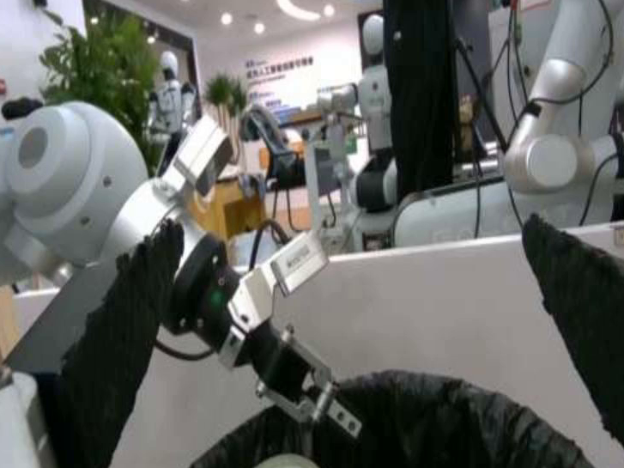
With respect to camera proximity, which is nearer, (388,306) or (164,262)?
(164,262)

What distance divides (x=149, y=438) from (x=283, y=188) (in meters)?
2.840

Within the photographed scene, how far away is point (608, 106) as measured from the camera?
0.920 metres

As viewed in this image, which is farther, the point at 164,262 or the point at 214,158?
the point at 214,158

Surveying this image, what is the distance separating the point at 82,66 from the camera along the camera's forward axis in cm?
355.7

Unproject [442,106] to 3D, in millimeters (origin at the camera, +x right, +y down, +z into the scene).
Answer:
(568, -415, 1812)

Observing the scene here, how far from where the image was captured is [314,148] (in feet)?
9.433

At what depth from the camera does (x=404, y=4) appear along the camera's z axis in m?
1.774

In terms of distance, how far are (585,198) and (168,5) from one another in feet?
20.543

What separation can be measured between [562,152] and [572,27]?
20.4 cm

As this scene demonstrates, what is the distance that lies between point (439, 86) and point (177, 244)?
6.029 ft

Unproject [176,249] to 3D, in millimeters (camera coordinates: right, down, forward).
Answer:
(-39, 3, 121)

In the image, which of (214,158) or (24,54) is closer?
(214,158)

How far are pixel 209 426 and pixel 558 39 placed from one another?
34.35 inches

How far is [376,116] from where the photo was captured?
95.98 inches

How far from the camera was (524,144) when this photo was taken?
837 mm

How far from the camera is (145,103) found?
3908 mm

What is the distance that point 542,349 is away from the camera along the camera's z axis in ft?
1.644

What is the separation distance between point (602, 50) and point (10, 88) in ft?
13.272

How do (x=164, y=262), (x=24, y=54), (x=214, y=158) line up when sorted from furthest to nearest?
(x=24, y=54)
(x=214, y=158)
(x=164, y=262)

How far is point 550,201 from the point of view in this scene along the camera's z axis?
953 millimetres

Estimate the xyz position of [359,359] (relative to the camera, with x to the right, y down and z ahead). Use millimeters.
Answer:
(63, 126, 557)

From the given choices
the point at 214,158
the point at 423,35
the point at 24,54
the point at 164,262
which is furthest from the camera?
the point at 24,54
